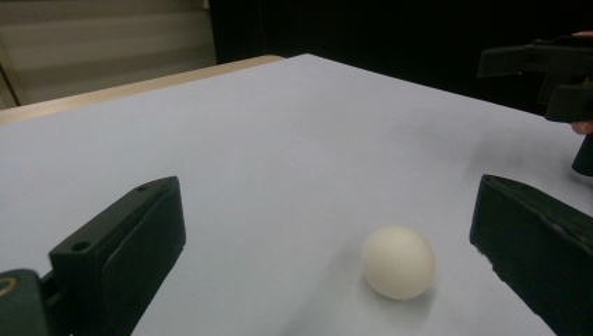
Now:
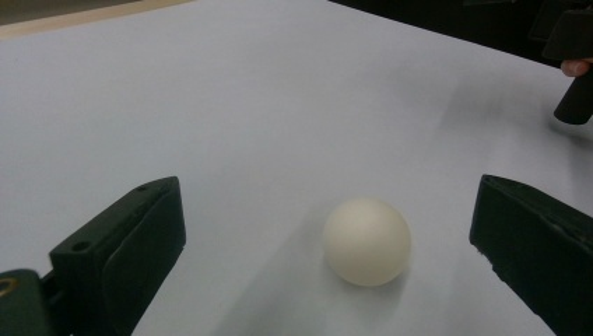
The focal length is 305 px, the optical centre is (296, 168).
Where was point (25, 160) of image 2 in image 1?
[123, 188]
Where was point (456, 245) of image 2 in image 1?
[478, 273]
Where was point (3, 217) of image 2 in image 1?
hidden
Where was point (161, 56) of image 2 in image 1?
[221, 112]
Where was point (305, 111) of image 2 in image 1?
[342, 158]
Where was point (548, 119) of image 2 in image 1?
[568, 171]
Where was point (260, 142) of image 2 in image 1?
[305, 182]
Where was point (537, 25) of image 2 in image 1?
[544, 90]
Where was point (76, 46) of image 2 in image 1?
[155, 104]
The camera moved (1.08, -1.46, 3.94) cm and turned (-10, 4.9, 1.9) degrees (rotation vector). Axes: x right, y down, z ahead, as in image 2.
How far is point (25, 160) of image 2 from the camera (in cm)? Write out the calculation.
In image 1: (123, 188)
Lens distortion: small
With the camera's turn undone = (123, 188) rotated by (10, -4.9, -1.9) degrees = (86, 141)
Disparity in x = 86 - 25 = 61 px
Pixels from centre = 86 - 296 = -210 px
Depth = (focal length * move right - pixels from centre * move ahead) / disparity = (305 * 1.08 - (-210) * 3.94) / 61 = (329.4 - (-827.4)) / 61 = 1156.8 / 61 = 19.0 cm
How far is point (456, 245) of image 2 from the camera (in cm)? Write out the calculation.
In image 1: (478, 273)
Lens distortion: small
With the camera's turn undone = (478, 273) rotated by (10, -4.9, -1.9) degrees = (440, 208)
Disparity in y = 208 - 245 = -37 px
Pixels from centre = 208 - 168 = 40 px
Depth = (focal length * move down - pixels from centre * move ahead) / disparity = (305 * (-1.46) - 40 * 3.94) / (-37) = (-445.3 - 157.6) / (-37) = -602.9 / (-37) = 16.3 cm
